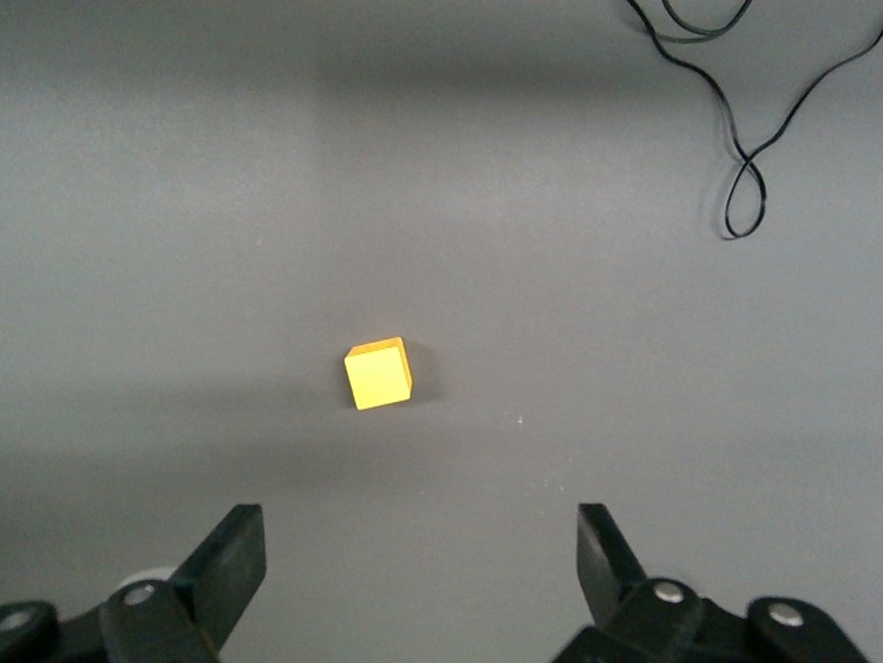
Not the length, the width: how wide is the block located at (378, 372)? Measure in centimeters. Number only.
5.5
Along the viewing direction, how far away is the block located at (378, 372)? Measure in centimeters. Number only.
48.3
